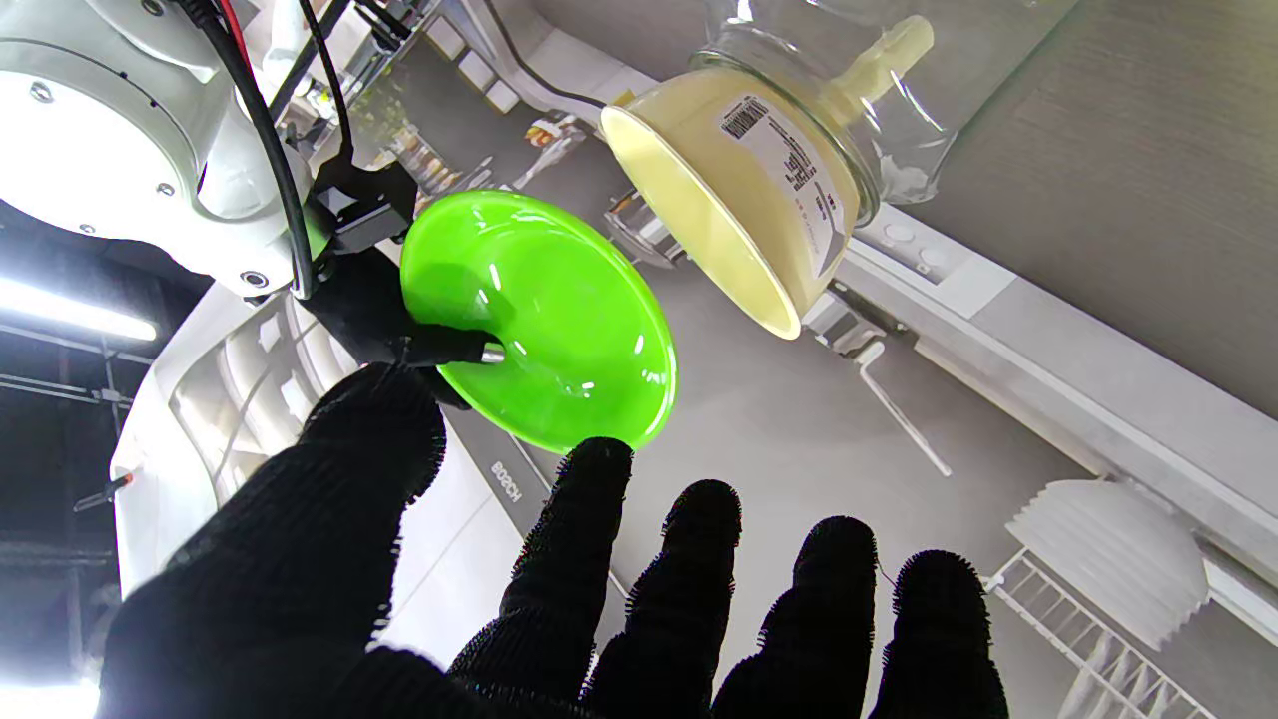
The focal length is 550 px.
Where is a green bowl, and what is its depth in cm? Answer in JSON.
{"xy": [512, 273], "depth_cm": 33.7}
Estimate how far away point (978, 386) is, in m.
0.440
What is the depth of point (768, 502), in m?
0.482
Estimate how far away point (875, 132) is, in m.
0.183
